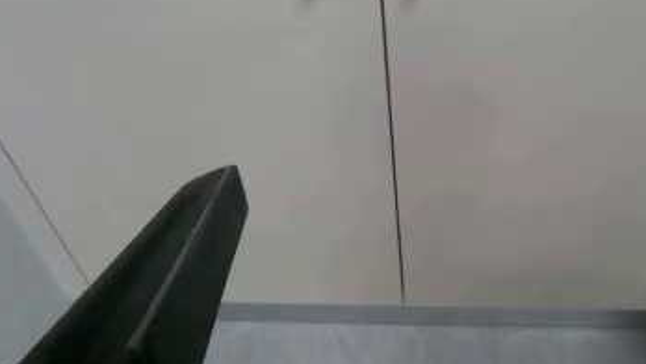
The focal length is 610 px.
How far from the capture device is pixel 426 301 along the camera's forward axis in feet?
2.609

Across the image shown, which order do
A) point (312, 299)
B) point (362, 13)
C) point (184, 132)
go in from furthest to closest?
point (312, 299) > point (184, 132) > point (362, 13)

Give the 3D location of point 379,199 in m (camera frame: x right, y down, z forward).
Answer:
(0.065, 0.020, 0.676)

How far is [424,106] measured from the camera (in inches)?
22.89

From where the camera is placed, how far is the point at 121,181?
2.337ft

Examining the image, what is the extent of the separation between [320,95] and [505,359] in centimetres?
50.8

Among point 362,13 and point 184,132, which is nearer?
point 362,13

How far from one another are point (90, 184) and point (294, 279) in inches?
10.33

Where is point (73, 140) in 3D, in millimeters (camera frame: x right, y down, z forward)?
(-256, -43, 682)

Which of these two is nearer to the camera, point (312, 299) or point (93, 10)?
point (93, 10)

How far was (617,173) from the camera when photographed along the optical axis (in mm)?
595

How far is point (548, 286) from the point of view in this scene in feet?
2.417

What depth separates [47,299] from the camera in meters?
0.840

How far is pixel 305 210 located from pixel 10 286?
0.367m

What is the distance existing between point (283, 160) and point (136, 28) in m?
0.186

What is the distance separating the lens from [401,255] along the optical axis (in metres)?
0.737

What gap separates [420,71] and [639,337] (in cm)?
57.9

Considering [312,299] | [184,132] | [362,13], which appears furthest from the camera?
[312,299]

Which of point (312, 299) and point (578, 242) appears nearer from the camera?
point (578, 242)

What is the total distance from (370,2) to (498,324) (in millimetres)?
576

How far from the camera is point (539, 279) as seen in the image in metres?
0.729

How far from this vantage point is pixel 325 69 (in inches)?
22.54

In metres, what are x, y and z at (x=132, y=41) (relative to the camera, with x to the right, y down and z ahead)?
(-0.169, -0.126, 0.586)
